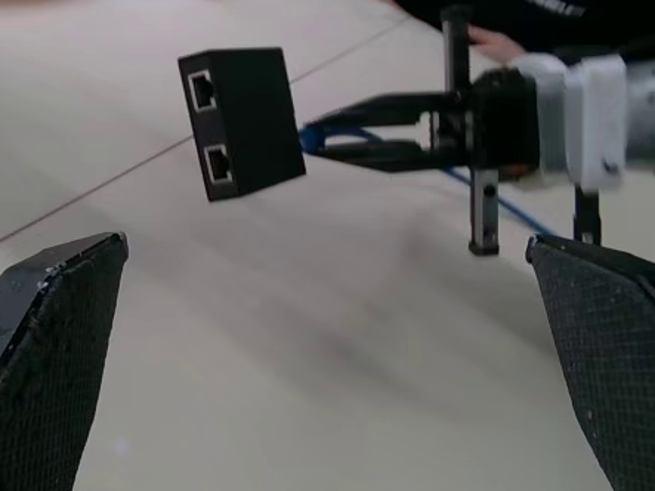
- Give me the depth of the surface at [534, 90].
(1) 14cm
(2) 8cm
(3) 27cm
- 3
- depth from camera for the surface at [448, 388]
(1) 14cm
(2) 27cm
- 2
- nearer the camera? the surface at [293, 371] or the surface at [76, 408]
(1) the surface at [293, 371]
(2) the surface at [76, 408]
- 2
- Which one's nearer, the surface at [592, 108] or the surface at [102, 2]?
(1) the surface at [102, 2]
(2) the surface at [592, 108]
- 2
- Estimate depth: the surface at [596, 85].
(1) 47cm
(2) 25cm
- 2
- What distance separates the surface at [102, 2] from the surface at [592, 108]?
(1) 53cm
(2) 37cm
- 2
